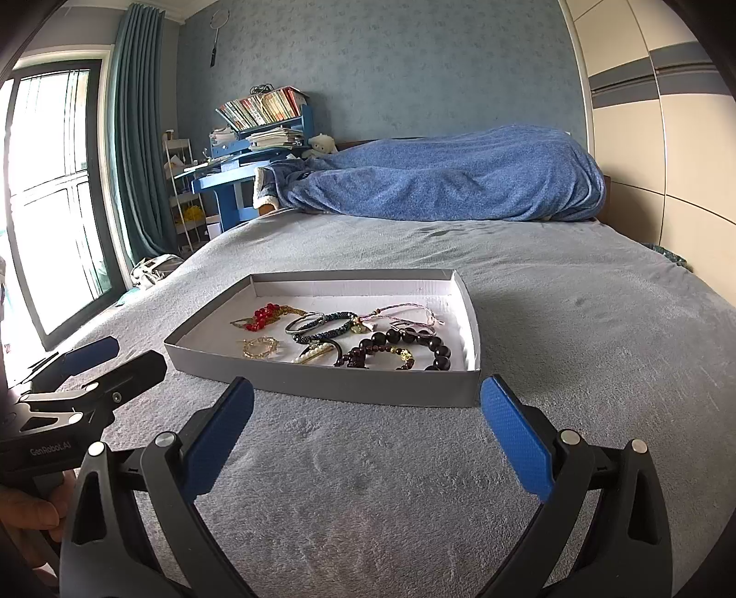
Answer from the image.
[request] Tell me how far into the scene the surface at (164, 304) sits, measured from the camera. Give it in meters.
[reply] 0.41
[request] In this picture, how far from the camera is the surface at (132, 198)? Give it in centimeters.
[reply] 134
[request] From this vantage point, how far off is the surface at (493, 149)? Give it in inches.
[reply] 37
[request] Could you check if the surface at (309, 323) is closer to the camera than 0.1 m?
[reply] no
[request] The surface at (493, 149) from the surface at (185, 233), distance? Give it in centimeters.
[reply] 215
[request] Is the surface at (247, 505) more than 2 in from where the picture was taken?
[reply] yes
